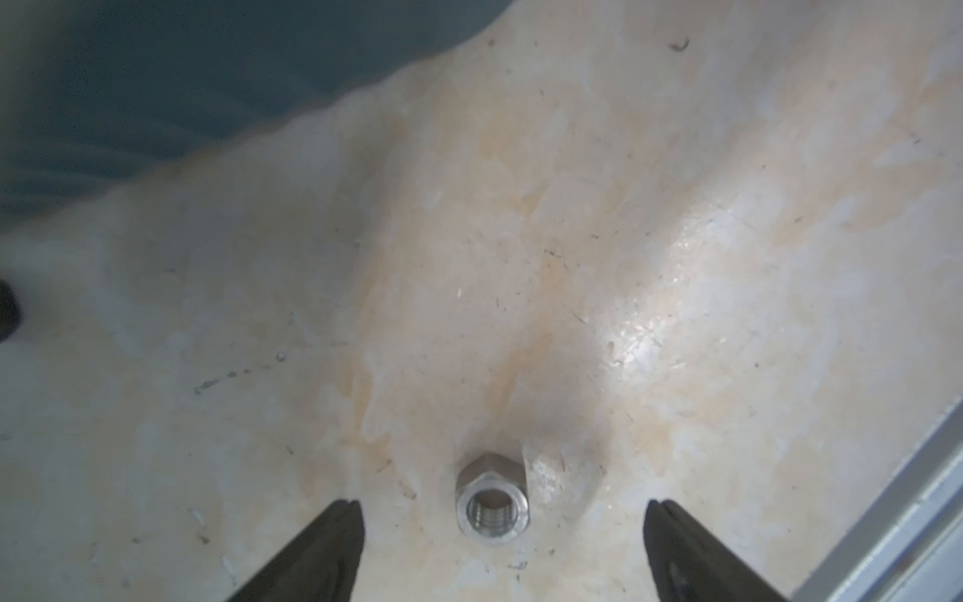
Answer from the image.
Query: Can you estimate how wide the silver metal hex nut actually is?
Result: approx. 2.2cm
